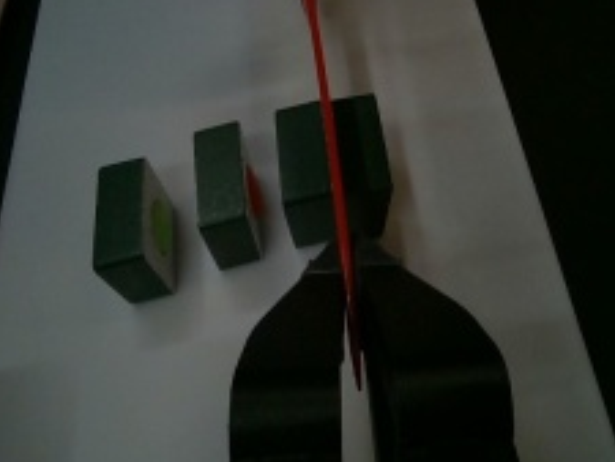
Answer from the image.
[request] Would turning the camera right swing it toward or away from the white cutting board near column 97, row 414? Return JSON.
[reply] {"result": "away from"}
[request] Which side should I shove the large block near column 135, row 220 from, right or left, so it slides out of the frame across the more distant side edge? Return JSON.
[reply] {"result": "left"}
